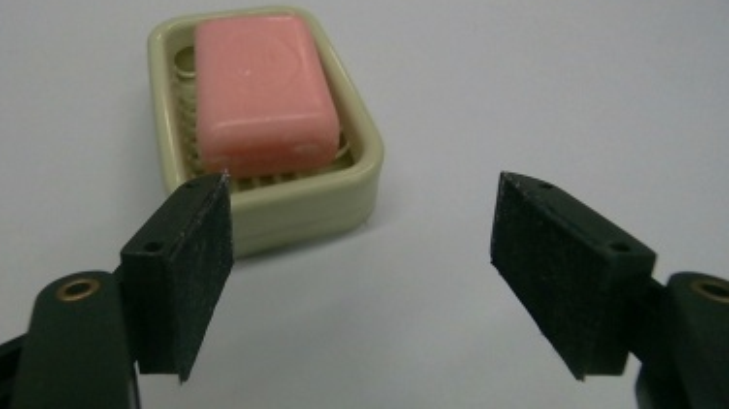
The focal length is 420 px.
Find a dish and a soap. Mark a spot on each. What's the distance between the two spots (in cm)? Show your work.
Dish: at (295, 206), depth ≈ 15.4 cm
Soap: at (264, 90), depth ≈ 16.3 cm
Gap in the image plane ≈ 4.6 cm
Depth gap = 16.3 - 15.4 = 0.9 cm
Distance = √(gap in the image plane² + depth gap²) = √(4.6² + 0.9²) = 4.7 cm
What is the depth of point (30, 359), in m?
0.05
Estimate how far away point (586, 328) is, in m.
0.07
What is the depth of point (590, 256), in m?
0.07
